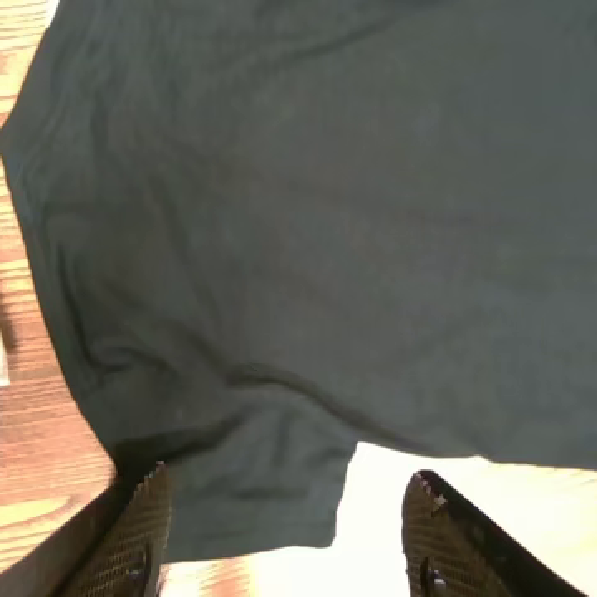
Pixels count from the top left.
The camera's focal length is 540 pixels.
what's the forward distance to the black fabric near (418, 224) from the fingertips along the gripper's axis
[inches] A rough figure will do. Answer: 11 inches more.
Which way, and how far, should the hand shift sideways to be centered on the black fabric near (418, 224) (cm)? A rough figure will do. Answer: Roughly 9 centimeters to the right for the black fabric near (418, 224).
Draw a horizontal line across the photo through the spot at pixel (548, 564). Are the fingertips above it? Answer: Yes.
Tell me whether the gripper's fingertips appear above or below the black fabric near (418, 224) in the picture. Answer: The gripper's fingertips appear below the black fabric near (418, 224) in the picture.
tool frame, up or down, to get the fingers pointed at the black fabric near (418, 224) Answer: In the end effector's frame, the vertical direction toward the black fabric near (418, 224) is down.
